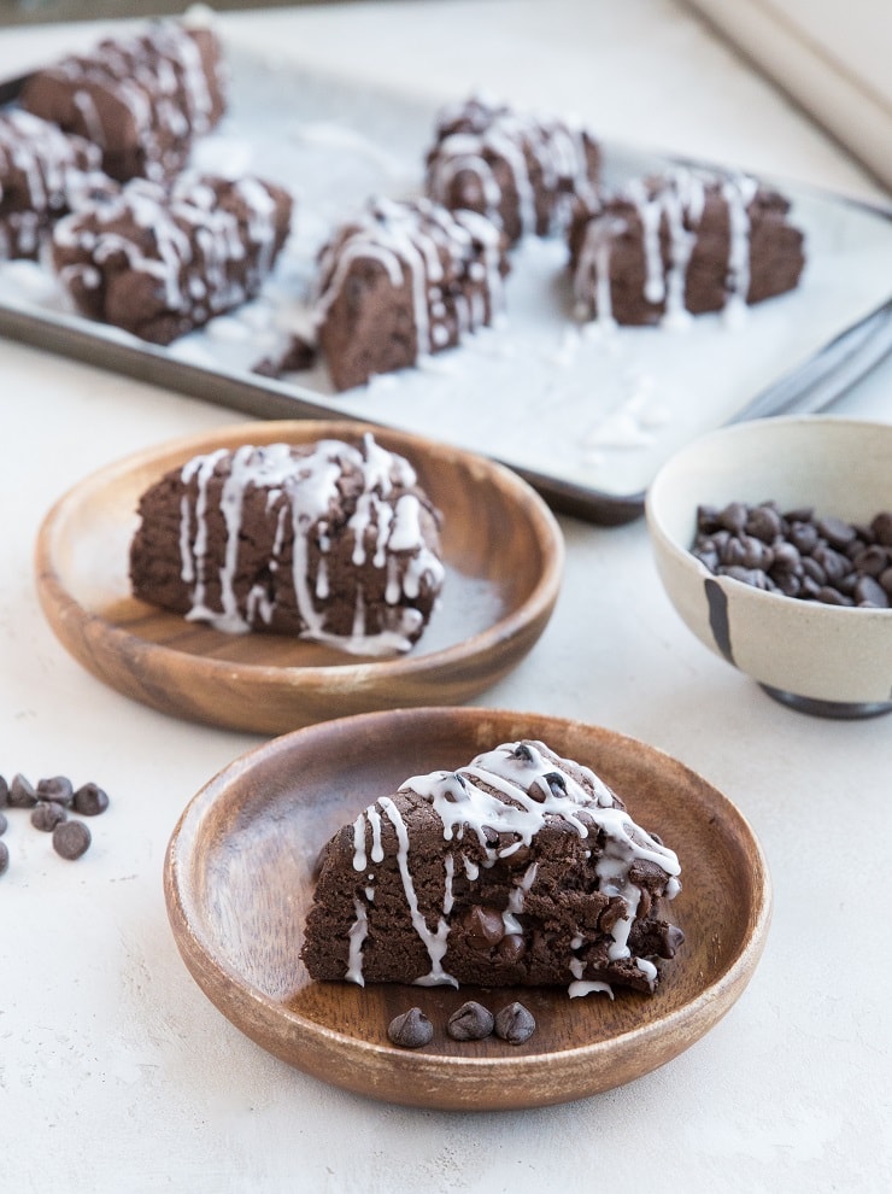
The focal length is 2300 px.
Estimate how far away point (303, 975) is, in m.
0.651
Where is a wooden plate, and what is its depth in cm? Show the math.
Pixel: (347, 1022)
Edges: (164, 882), (762, 944)
Apparent size = √((762 - 164)² + (944 - 882)²) = 601 px
Real size ≈ 17.2 cm
Distance = focal length · real size / apparent size = 2300 · 17.2 / 601 = 65.8 cm
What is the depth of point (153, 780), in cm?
75.6
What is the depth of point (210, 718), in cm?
76.5
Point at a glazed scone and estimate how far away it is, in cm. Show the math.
Pixel: (497, 882)
Edges: (316, 889), (678, 874)
Apparent size = √((678 - 316)² + (889 - 874)²) = 362 px
Real size ≈ 10.2 cm
Distance = focal length · real size / apparent size = 2300 · 10.2 / 362 = 64.8 cm
